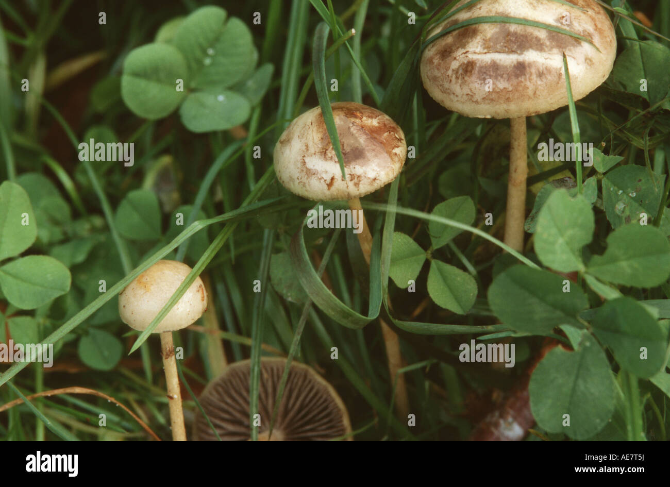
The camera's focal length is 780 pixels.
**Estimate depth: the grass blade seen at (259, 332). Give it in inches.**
Close to 7.6 inches.

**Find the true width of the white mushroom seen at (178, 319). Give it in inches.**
Maybe 0.7 inches.

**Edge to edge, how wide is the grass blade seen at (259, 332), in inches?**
Somewhere near 0.1 inches.

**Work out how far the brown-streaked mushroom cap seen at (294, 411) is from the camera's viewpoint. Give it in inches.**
8.0 inches, roughly.

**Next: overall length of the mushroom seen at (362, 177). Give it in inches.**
Around 2.6 inches, longest side.

